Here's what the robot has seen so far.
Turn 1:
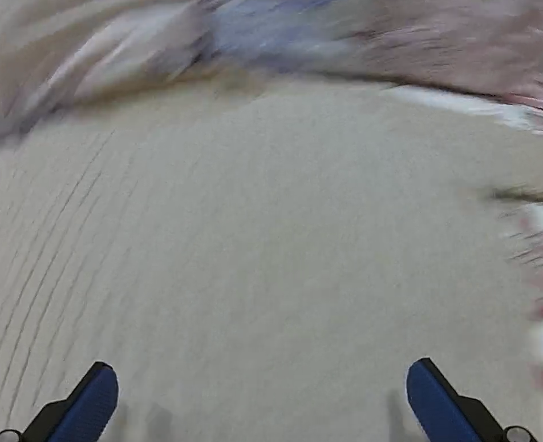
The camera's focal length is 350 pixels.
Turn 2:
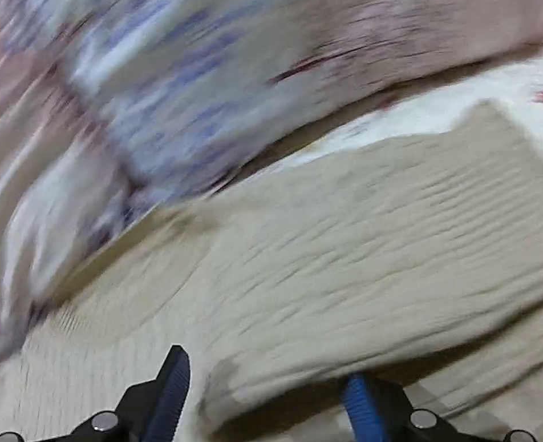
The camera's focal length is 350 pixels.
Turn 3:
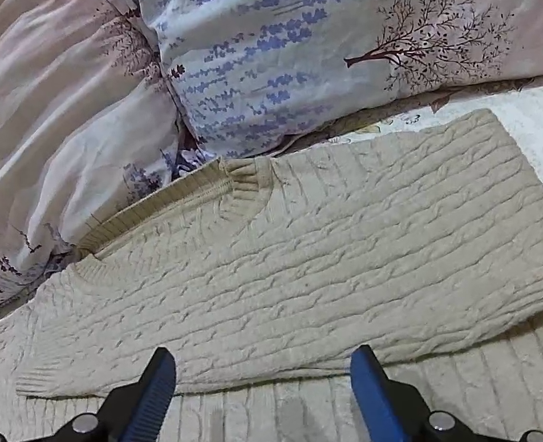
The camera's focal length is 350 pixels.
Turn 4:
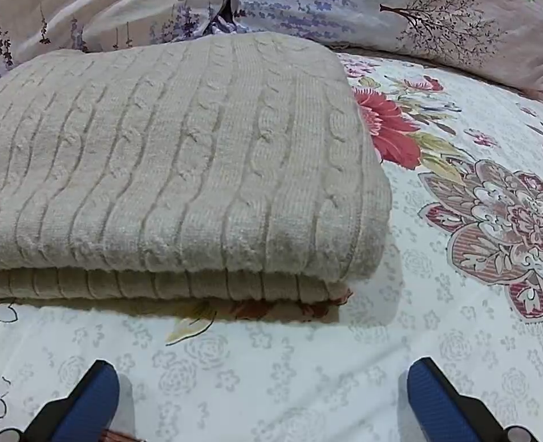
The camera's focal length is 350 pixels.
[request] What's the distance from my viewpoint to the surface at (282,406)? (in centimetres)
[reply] About 9.7 cm from the camera.
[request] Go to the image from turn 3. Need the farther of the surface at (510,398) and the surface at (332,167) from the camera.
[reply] It's the surface at (332,167).
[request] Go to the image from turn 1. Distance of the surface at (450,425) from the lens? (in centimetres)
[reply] The depth is 7.1 cm.
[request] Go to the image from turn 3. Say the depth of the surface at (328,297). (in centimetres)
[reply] It's 17.4 cm away.
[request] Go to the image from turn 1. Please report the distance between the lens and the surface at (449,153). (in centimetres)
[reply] The surface at (449,153) sits about 23.7 cm away.
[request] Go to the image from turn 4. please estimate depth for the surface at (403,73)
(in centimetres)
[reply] 30.1 cm or so.
